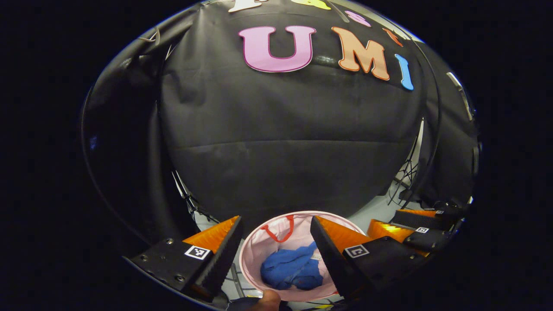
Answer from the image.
From the viewpoint of this photo, the point at (265, 161) is 50.5cm away.
The vector from the point at (354, 102) to the point at (293, 190) has a length of 48.8cm.
Measured point to point, the point at (265, 161) and the point at (283, 78) are 34.9cm apart.
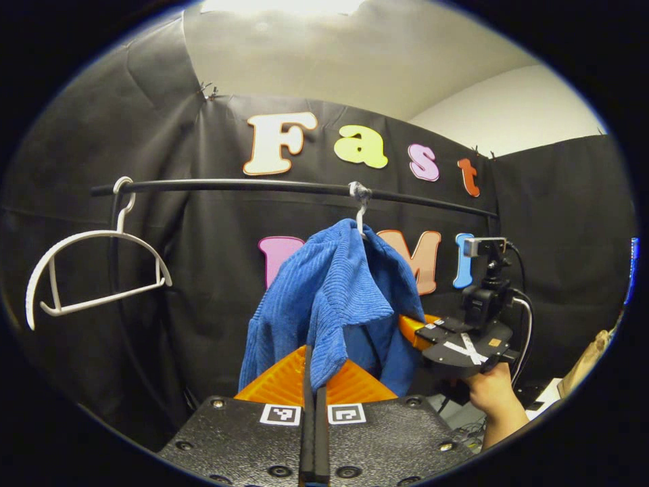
From the viewpoint of this photo, the point at (364, 155) is 75.6cm away.
The vector from the point at (195, 330) to the point at (470, 118) has a length of 249.8cm.
Measured point to point, the point at (155, 242) and the point at (304, 329) are 51.4cm apart.
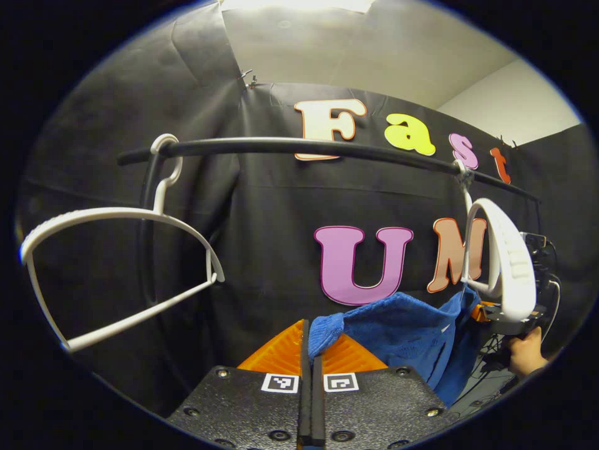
From the viewpoint of this photo, the point at (416, 189) is 57.8cm away.
The vector from the point at (390, 215) to the point at (314, 166) has a length of 29.2cm.
Measured point to point, the point at (372, 222) and the point at (272, 358) are 55.5cm apart.
